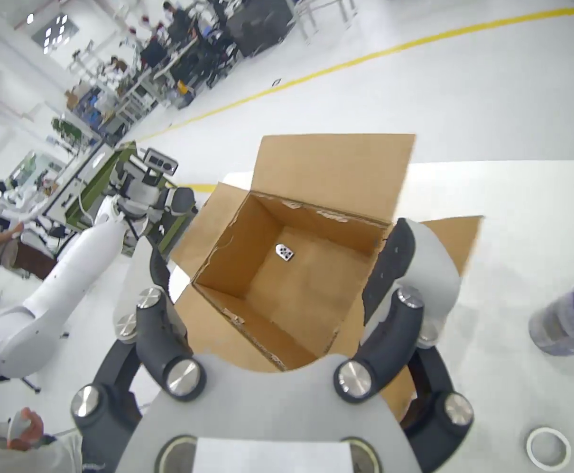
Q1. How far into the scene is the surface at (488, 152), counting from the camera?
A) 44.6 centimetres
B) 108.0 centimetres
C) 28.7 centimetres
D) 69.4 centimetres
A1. B

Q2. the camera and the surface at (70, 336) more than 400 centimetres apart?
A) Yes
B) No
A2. B

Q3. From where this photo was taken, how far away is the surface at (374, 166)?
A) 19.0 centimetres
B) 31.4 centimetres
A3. B

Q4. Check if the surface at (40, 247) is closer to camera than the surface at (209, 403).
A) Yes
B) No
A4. B

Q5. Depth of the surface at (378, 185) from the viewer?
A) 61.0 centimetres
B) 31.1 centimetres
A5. B

